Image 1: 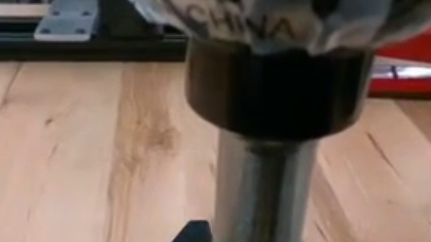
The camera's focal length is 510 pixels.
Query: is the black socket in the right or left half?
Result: right
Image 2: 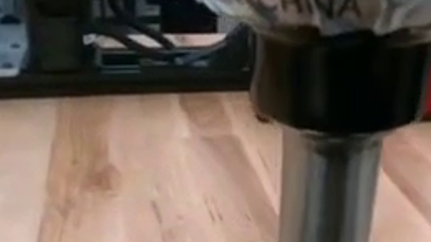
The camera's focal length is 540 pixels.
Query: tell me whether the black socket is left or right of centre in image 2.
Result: right
